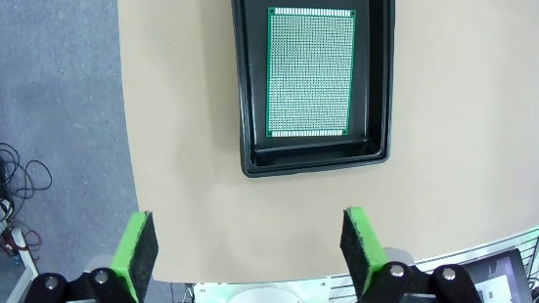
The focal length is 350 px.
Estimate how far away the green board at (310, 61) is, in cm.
32.5
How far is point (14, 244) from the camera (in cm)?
131.9
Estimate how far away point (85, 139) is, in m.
1.231
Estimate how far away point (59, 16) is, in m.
1.090
